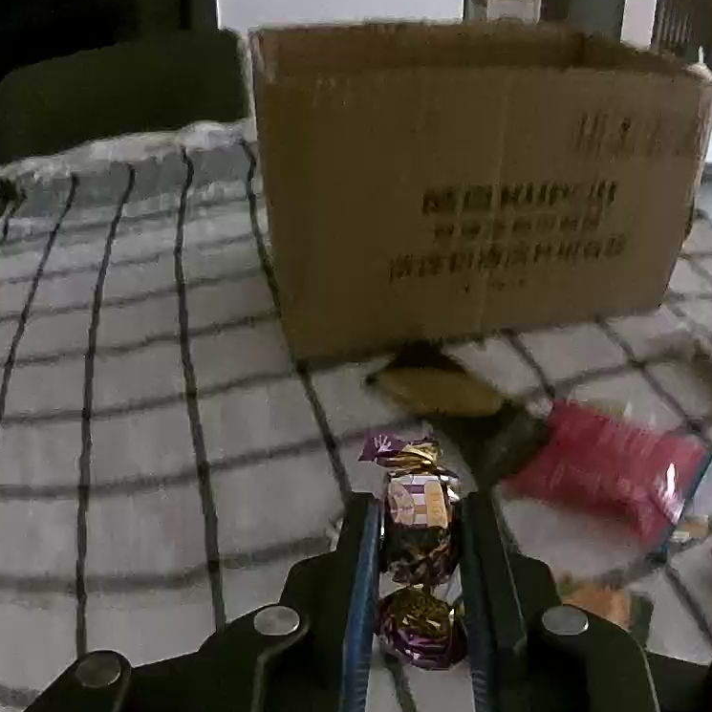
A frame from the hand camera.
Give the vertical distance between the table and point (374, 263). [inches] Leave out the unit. 2.3
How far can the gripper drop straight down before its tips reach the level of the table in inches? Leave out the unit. 3.6
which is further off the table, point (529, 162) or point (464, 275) point (529, 162)
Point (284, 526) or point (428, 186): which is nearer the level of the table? point (284, 526)
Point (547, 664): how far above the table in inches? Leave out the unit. 4.8
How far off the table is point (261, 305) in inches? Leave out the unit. 0.0
